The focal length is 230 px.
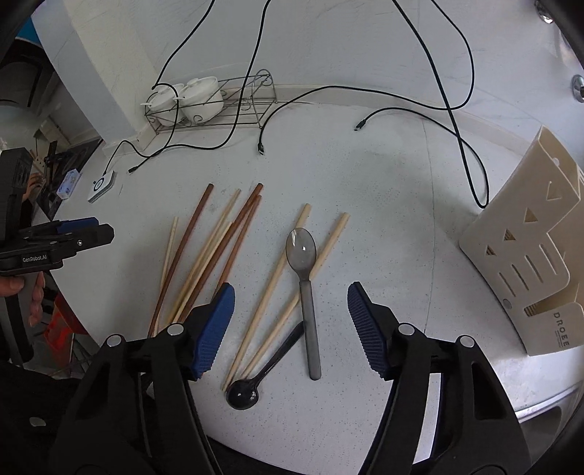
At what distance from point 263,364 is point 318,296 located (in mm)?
93

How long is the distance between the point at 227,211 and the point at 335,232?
0.481 ft

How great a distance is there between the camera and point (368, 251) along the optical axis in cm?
24.0

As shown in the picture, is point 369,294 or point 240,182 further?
point 240,182

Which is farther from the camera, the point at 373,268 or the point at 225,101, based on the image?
the point at 225,101

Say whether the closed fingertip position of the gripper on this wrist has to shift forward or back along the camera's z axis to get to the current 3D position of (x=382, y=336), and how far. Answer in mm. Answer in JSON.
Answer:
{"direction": "back", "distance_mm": 57}

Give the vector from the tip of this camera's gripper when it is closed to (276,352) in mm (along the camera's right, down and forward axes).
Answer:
(-15, 86, 75)

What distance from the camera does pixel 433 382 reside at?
157mm

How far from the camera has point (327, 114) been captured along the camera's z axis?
0.373 metres

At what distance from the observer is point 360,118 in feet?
1.159

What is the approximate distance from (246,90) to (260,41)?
0.120m

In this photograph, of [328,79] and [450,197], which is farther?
[328,79]

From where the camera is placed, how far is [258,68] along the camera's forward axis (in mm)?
363

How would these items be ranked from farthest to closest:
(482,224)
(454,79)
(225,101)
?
1. (225,101)
2. (454,79)
3. (482,224)

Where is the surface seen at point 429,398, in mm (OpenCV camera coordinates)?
(144, 174, 149)

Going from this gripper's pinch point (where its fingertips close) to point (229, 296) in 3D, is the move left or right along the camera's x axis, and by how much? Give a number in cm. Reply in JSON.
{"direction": "left", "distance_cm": 3.2}

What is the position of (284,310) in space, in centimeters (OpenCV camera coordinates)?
(-0.6, 8.4, 22.6)

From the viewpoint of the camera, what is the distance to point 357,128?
34.0cm

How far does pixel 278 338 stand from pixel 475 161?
1.331ft

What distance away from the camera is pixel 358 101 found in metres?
0.363

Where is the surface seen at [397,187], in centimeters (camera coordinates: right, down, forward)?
(14.4, -5.9, 27.4)

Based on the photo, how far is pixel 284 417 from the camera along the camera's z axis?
0.556ft

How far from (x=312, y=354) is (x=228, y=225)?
0.187 metres

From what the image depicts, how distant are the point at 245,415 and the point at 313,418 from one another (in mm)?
72

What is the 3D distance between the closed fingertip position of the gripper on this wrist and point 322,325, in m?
0.106

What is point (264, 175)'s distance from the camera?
320mm

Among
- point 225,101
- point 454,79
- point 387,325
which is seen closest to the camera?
point 387,325
